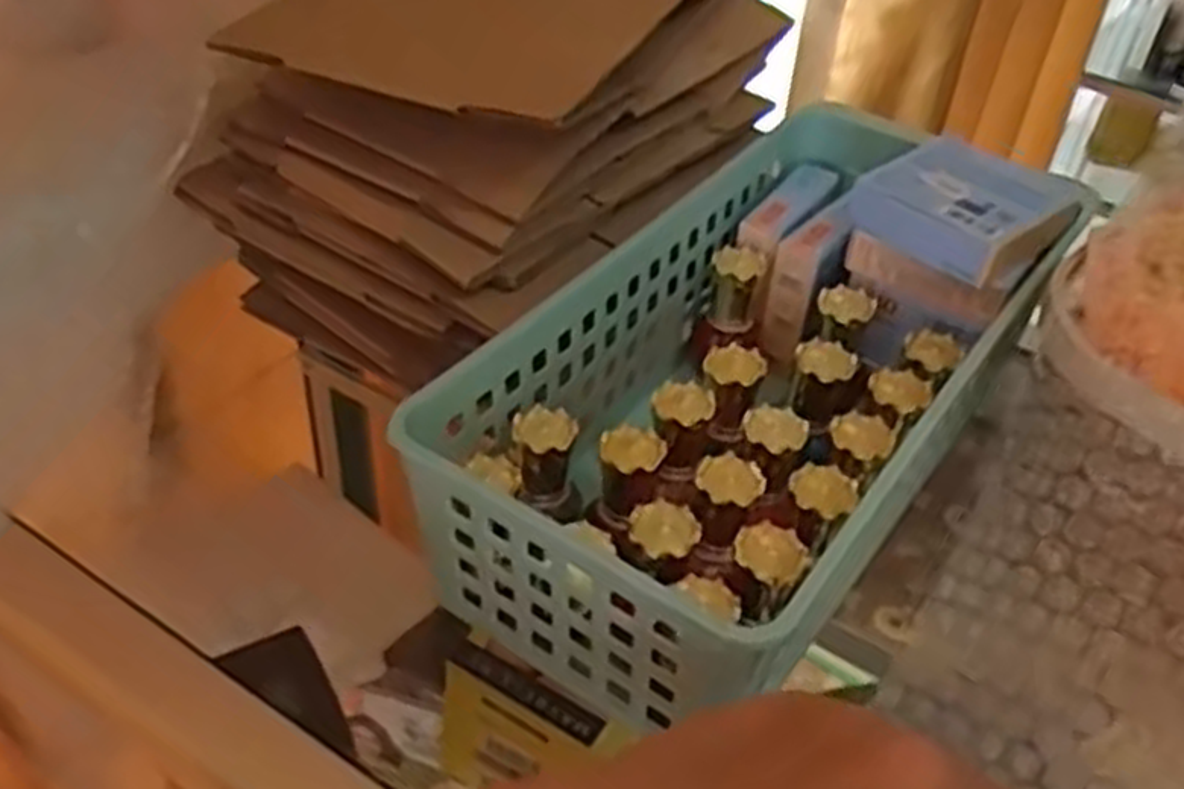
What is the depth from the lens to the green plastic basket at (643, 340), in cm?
40.5
